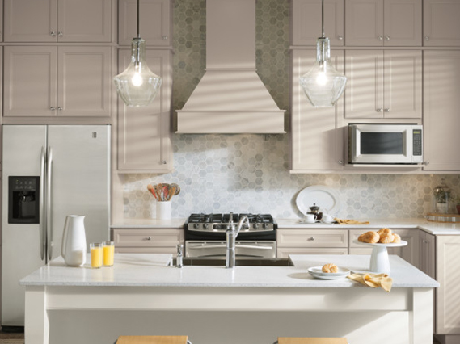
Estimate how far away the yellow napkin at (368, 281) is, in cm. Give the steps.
Endpoints: (348, 274), (392, 286)
Actual size ≈ 20.1 cm
Size in the image = √((392 − 348)² + (286 − 274)²) = 46 px
Focal length ≈ 640 px
Distance from the camera = focal length × actual size ÷ size in the image = 640 × 20.1 ÷ 46 = 279.7 cm
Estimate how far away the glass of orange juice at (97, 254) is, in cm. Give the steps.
Endpoints: (95, 243), (97, 268)
Actual size ≈ 12.7 cm
Size in the image = √((97 − 95)² + (268 − 243)²) = 25 px
Distance from the camera = focal length × actual size ÷ size in the image = 640 × 12.7 ÷ 25 = 325.1 cm
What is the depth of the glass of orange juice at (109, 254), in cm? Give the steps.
Endpoints: (108, 241), (108, 266)
Actual size ≈ 12.9 cm
Size in the image = 266 − 241 = 25 px
Distance from the camera = focal length × actual size ÷ size in the image = 640 × 12.9 ÷ 25 = 330.2 cm
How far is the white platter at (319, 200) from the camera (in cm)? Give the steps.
Endpoints: (294, 200), (339, 200)
Actual size ≈ 38.9 cm
Size in the image = 339 − 294 = 45 px
Distance from the camera = focal length × actual size ÷ size in the image = 640 × 38.9 ÷ 45 = 553.2 cm
